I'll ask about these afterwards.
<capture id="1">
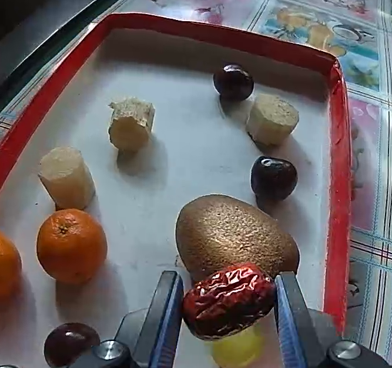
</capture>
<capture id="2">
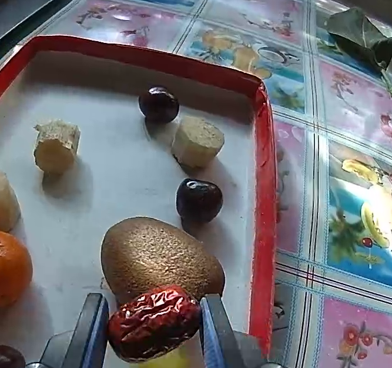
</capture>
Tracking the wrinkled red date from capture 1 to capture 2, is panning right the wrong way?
Yes
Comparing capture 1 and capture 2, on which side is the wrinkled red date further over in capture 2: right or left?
Left
